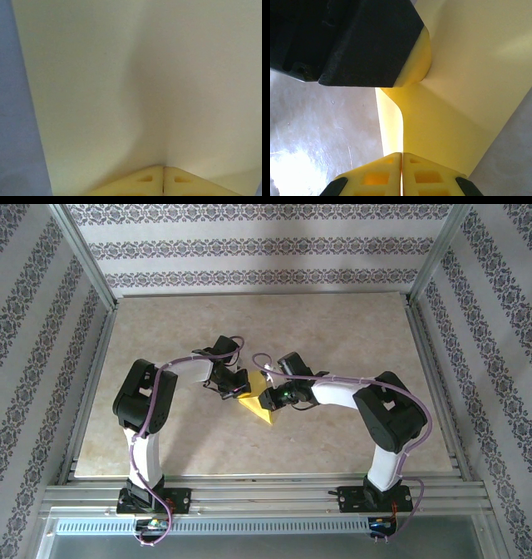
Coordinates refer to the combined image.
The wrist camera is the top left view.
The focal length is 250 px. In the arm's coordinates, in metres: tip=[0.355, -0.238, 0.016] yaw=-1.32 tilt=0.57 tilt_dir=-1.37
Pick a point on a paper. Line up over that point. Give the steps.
Paper: at (171, 57)
Where the gripper would land: (163, 178)
Gap right in the image: about 0.002 m
Gap up in the image: about 0.049 m
Image right, in the arm's axes = (cos(yaw), sin(yaw)) = (cos(-1.32), sin(-1.32)) = (0.248, -0.969)
Image up, in the arm's axes = (-sin(yaw), cos(yaw)) = (0.969, 0.248)
Move = gap right * image right + gap up * image up = 0.002 * (0.248, -0.969) + 0.049 * (0.969, 0.248) = (0.048, 0.010) m
New position = tip + move = (0.355, -0.238) + (0.048, 0.010) = (0.403, -0.228) m
Length of the move = sqrt(0.048^2 + 0.010^2) = 0.049 m
Lined up already (within 0.02 m)? 0.049 >= 0.02, so no
